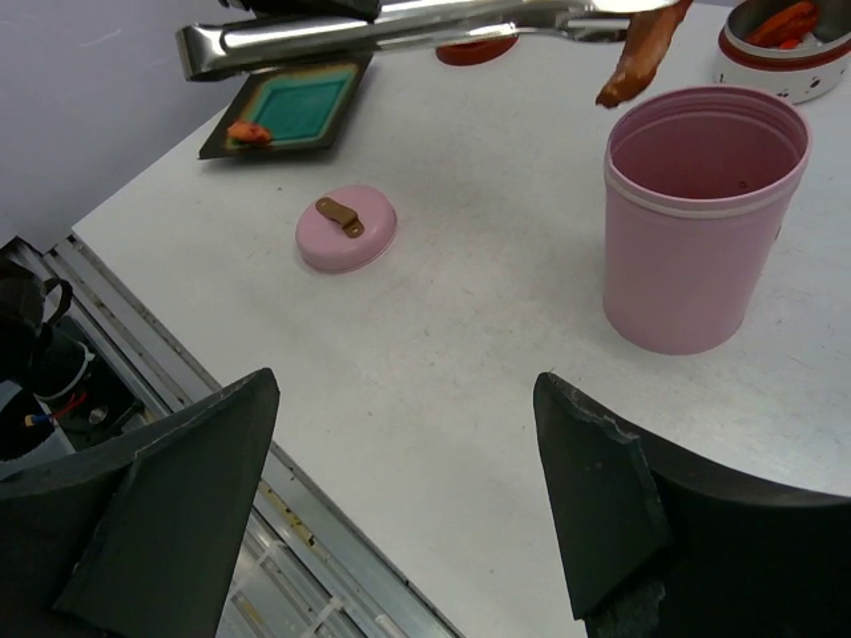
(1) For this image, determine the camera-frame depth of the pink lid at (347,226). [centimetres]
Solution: 52.3 centimetres
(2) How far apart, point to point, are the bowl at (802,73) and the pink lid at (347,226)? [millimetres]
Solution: 444 millimetres
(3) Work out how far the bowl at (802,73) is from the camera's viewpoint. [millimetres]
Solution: 469 millimetres
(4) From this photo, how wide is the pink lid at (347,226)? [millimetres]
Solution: 104 millimetres
